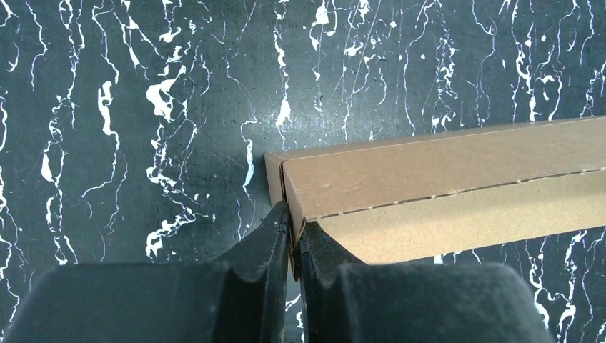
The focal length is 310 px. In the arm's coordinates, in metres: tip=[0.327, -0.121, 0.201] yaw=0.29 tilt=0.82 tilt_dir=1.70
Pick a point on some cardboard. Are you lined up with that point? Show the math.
Cardboard: at (428, 217)
Spot straight below the gripper: (266, 179)
Gap right in the image ≈ 0.069 m
Gap up in the image ≈ -0.005 m
Image right, in the arm's axes = (cos(yaw), sin(yaw)) = (cos(0.29), sin(0.29)) = (0.958, 0.286)
Image up, in the arm's axes = (-sin(yaw), cos(yaw)) = (-0.286, 0.958)
Move = gap right × image right + gap up × image up = 0.069 × (0.958, 0.286) + (-0.005) × (-0.286, 0.958) = (0.068, 0.015) m
Target = tip + move = (0.327, -0.121) + (0.068, 0.015) = (0.395, -0.106) m
Distance to move = √(0.068² + 0.015²) = 0.070 m
Lined up (within 0.02 m)? 0.070 ≥ 0.02, so no
